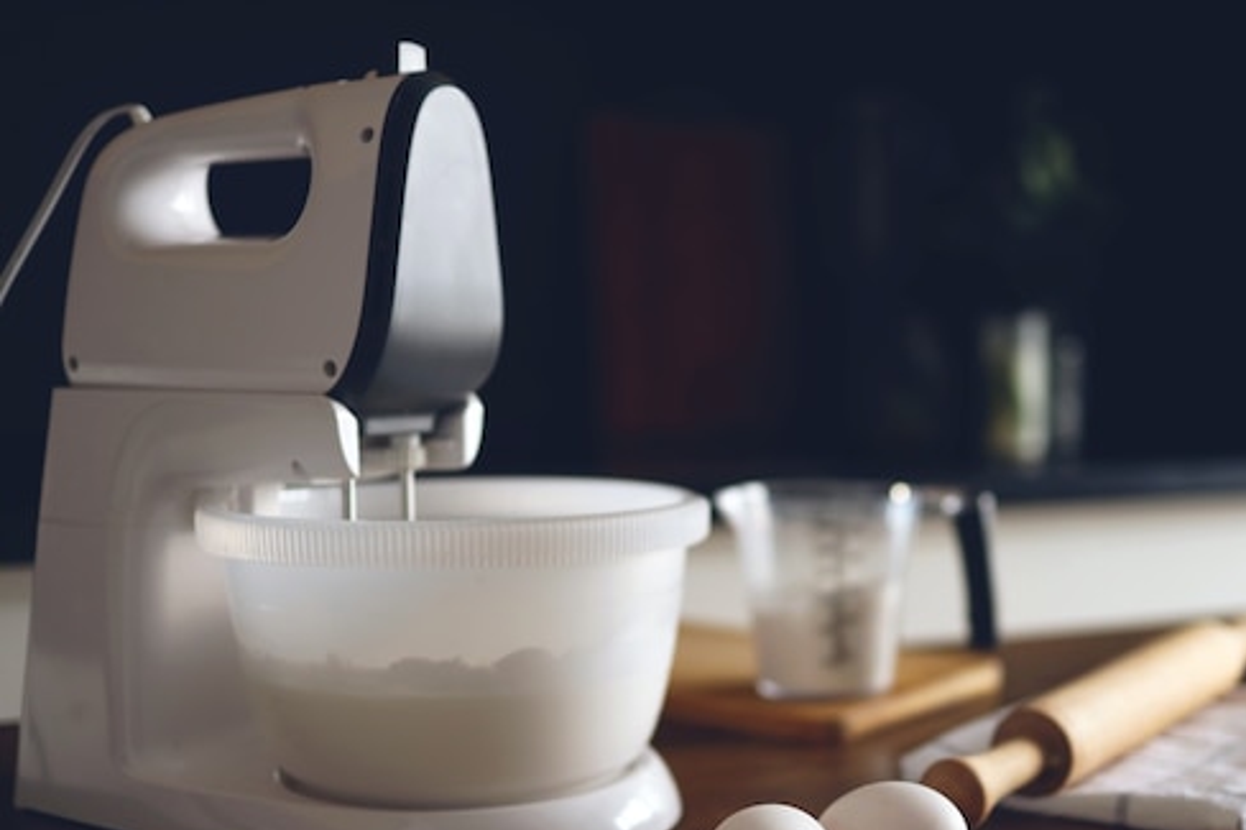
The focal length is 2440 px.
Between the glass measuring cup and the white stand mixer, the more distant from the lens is the glass measuring cup.
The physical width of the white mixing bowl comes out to 17.1 centimeters.
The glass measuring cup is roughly 13.1 centimeters across.
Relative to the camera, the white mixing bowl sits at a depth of 94.5 centimeters.
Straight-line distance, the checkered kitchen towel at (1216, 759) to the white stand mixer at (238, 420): 45.7 centimeters.
